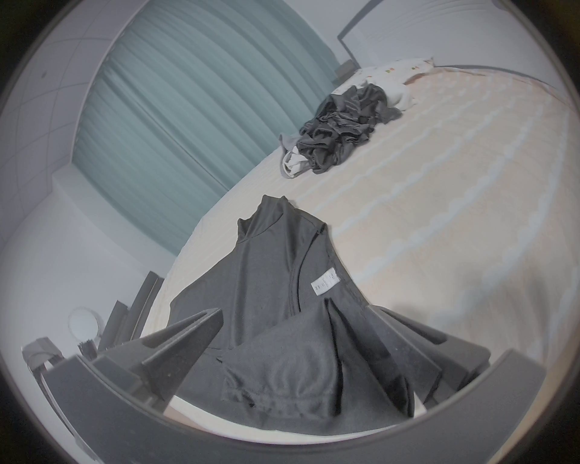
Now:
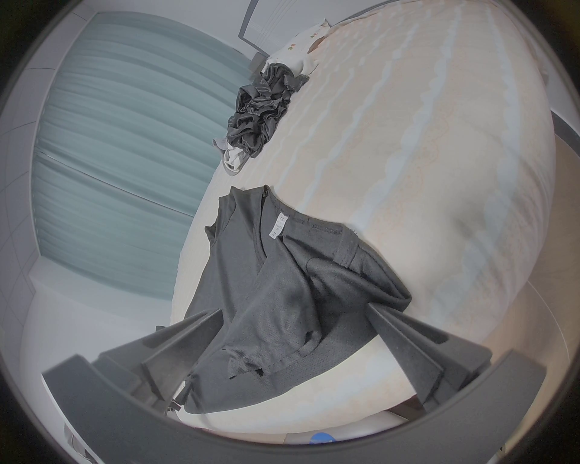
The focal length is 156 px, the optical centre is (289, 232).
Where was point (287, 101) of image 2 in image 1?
[371, 130]
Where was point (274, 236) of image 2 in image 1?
[316, 291]
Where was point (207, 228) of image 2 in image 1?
[240, 221]
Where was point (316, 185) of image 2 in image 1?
[384, 265]
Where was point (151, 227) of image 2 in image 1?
[185, 182]
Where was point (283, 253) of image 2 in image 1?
[324, 324]
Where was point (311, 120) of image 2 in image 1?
[398, 174]
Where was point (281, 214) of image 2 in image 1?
[332, 270]
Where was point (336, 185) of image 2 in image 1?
[405, 282]
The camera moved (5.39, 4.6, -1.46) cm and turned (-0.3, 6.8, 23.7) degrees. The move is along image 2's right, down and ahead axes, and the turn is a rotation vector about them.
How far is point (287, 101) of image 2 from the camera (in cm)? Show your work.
Match in image 1: (371, 130)
Lens distortion: too large to triangulate
Depth ≈ 35.2 cm
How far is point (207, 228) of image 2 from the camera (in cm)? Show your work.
Match in image 1: (240, 221)
Lens distortion: too large to triangulate
Depth ≈ 42.1 cm
